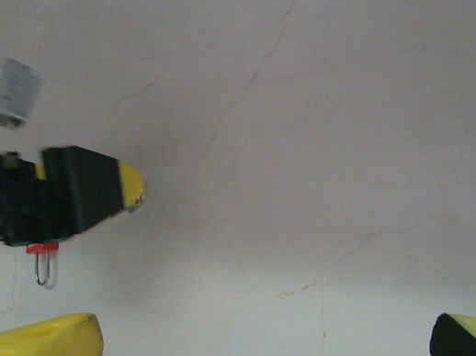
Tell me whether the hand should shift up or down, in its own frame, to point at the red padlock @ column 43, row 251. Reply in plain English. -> In the gripper's frame, pointing straight at the red padlock @ column 43, row 251 requires the gripper to move down.
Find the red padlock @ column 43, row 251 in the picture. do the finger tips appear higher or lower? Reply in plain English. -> In the picture, the finger tips appear lower than the red padlock @ column 43, row 251.
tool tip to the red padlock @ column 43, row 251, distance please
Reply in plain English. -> The separation between the fingertips and the red padlock @ column 43, row 251 measures 45.0 centimetres.
